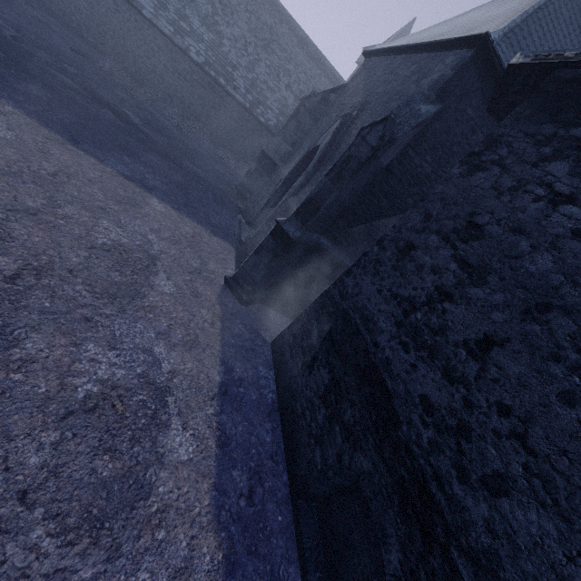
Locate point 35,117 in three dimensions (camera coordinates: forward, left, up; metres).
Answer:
(7.33, 6.43, 4.36)

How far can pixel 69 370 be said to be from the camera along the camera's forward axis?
3.86 meters

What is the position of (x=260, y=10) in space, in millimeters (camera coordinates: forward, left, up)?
(19484, 1979, 18784)

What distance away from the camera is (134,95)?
46.0 ft

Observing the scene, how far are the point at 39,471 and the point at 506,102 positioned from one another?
30.9 ft

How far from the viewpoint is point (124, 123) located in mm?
10984

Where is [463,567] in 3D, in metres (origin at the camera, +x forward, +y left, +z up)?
(2.79, -1.66, -2.66)

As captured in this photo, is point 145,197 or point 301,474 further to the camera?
point 145,197

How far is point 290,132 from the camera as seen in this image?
12.5 m

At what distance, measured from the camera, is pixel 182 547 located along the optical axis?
3373 mm

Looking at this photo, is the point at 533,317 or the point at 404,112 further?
the point at 404,112

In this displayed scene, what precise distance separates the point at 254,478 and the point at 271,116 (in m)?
20.5

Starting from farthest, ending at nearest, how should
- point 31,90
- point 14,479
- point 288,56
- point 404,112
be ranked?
1. point 288,56
2. point 31,90
3. point 404,112
4. point 14,479

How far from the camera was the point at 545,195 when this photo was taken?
380 centimetres

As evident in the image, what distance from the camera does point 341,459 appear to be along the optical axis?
4336mm

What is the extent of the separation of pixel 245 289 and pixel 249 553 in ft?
16.7

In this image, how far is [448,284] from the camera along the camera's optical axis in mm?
4270

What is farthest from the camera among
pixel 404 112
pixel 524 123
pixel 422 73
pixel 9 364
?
pixel 422 73

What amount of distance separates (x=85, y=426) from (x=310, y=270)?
6.00 metres

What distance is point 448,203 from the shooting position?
5.03 meters

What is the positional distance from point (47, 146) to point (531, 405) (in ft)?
33.2

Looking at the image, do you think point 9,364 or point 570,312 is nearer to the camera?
point 570,312

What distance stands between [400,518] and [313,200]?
226 inches
